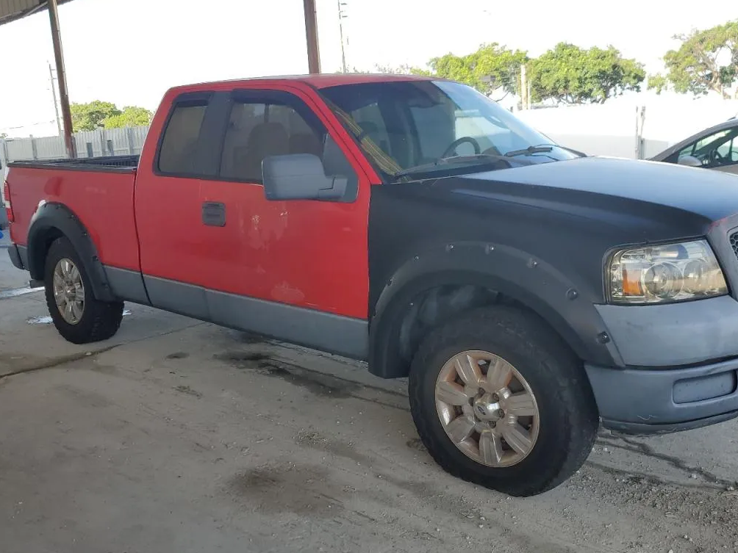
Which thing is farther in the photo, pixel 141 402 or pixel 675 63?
pixel 675 63

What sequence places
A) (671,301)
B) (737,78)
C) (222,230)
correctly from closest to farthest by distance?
1. (671,301)
2. (222,230)
3. (737,78)

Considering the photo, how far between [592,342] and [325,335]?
1519mm

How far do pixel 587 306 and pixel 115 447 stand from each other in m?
2.59

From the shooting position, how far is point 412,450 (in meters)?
3.79

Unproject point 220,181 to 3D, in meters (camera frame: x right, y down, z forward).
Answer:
(-0.87, -0.55, 4.38)

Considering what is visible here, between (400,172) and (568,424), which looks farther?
(400,172)

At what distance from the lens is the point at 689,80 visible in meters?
39.7

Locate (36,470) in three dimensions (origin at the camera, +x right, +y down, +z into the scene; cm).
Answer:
(-167, 97, 373)

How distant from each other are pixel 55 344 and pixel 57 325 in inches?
6.3

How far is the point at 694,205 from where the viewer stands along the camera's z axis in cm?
297

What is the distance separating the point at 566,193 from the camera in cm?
310

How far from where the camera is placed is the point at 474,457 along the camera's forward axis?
329cm

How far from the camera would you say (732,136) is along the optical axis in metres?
8.44

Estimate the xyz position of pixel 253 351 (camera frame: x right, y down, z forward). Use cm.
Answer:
(-86, 56, 561)

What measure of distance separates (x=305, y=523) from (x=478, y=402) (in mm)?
894

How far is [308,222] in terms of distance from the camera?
3858mm

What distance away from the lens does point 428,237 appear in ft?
10.9

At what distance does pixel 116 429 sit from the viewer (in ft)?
13.8

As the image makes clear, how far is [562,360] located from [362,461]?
4.04 feet

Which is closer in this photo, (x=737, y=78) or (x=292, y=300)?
(x=292, y=300)

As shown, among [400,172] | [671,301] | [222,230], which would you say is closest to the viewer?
[671,301]

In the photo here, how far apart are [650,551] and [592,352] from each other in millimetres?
790
